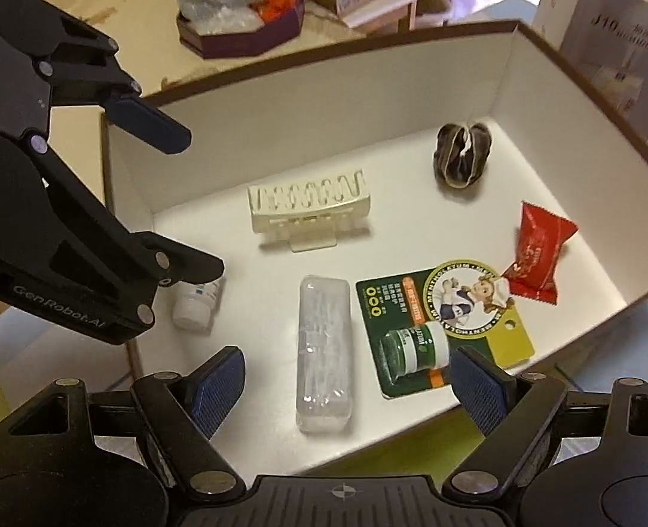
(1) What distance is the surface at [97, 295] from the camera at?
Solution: 0.129m
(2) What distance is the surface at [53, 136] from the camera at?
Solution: 0.819m
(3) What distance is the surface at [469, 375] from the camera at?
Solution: 0.119m
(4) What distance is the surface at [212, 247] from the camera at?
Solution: 0.342m
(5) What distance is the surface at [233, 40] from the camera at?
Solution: 0.873m
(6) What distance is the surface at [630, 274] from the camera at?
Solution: 0.293m
